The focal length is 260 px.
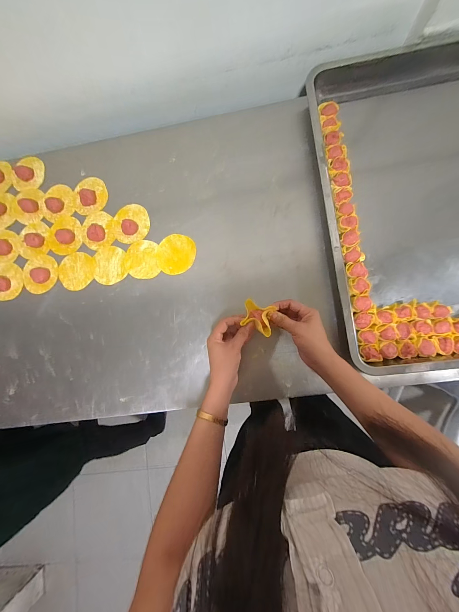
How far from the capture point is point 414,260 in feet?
1.629

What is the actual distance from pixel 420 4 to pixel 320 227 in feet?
1.295

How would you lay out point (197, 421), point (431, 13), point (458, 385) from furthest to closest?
point (458, 385)
point (431, 13)
point (197, 421)

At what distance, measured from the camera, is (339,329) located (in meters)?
0.489

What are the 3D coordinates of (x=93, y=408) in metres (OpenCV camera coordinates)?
(-0.276, 0.207, 0.526)

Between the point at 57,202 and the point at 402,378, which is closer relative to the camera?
the point at 402,378

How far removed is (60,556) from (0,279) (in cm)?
151.2

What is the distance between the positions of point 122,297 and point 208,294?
0.599ft

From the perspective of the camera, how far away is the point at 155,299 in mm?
534

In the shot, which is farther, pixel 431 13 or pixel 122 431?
pixel 122 431

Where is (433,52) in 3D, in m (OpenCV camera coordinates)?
(0.413, -0.515, 0.528)

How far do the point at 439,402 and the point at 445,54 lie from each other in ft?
4.164

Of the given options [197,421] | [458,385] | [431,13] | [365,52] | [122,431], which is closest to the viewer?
[197,421]

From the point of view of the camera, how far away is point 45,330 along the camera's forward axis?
54.8 cm

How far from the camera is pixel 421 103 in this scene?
56.3 cm

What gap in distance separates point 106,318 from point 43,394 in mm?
202

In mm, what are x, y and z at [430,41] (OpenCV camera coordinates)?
(377, -496, 488)

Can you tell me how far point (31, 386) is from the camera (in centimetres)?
54.3

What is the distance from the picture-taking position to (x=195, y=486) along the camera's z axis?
331 mm

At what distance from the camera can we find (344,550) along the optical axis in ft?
0.527

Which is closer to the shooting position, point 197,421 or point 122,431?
point 197,421

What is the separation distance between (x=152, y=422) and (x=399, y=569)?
1.177m

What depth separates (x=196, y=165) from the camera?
551 mm
